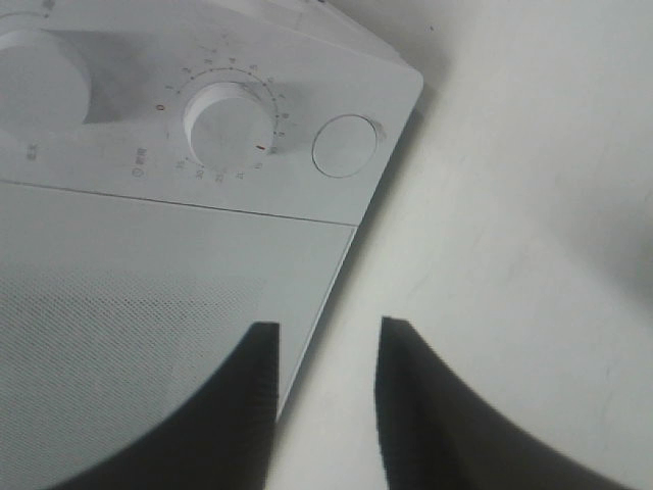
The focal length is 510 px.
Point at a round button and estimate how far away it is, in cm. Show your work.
Pixel: (346, 146)
Opposite edges: (344, 115), (344, 177)
Span in the image = 177 − 115 = 62 px
Physical span ≈ 3.4 cm
Distance = focal length × physical span / span in the image = 510 × 3.4 / 62 = 28.0 cm
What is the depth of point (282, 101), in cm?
23.5
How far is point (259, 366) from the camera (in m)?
0.093
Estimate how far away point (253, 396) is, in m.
0.084
